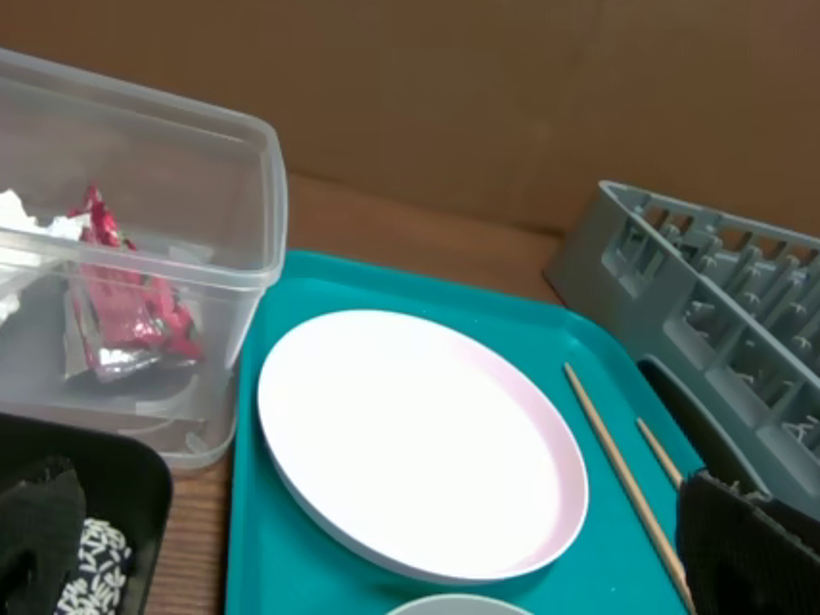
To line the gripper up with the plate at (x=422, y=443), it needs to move 2 centimeters right.
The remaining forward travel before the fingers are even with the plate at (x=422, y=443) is 20 centimeters.
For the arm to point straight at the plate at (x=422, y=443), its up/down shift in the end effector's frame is 17 centimeters down.
